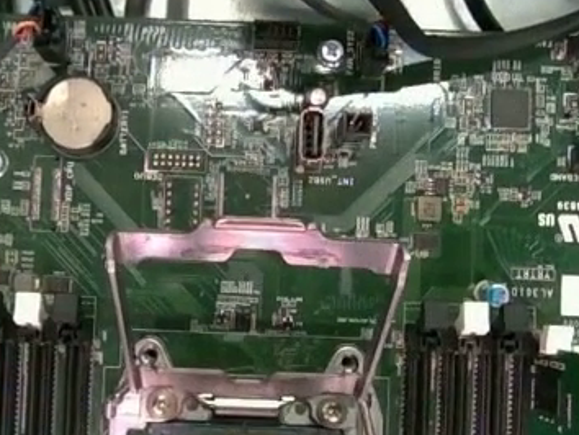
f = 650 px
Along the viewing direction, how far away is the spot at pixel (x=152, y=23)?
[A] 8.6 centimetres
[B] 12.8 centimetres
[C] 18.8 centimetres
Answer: [C] 18.8 centimetres
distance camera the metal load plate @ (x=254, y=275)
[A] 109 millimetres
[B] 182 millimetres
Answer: [B] 182 millimetres
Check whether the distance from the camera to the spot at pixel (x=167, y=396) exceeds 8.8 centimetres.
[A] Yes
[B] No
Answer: [A] Yes
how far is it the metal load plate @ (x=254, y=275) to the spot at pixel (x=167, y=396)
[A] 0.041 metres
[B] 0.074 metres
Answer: [A] 0.041 metres
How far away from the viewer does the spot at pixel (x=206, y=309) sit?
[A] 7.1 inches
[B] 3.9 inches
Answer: [A] 7.1 inches
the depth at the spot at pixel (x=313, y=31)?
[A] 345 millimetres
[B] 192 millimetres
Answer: [B] 192 millimetres
